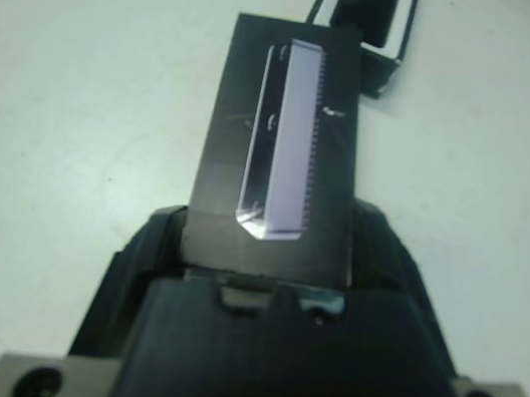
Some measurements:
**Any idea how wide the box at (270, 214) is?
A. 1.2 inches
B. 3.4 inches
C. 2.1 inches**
C.

